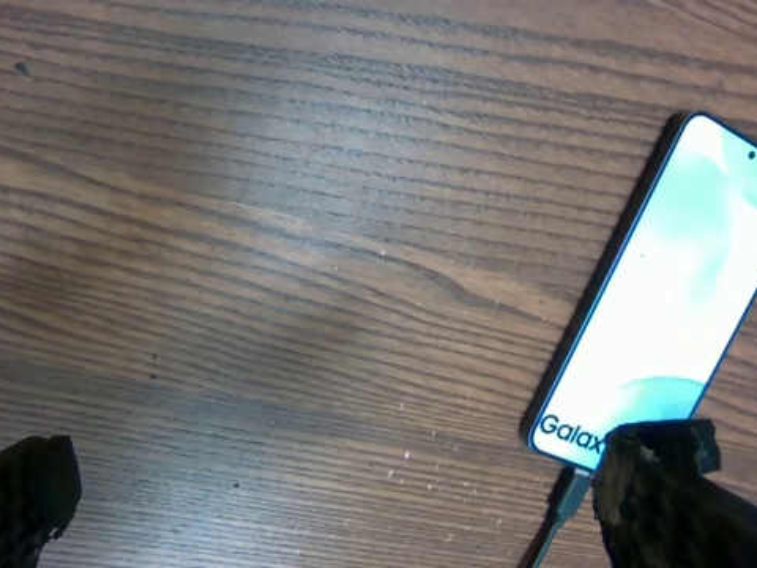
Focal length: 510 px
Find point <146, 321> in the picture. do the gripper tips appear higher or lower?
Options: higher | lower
lower
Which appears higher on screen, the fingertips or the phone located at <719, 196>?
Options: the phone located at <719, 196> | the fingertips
the phone located at <719, 196>
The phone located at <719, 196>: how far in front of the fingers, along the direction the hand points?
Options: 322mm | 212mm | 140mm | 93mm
140mm
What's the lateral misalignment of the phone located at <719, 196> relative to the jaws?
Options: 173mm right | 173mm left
173mm right
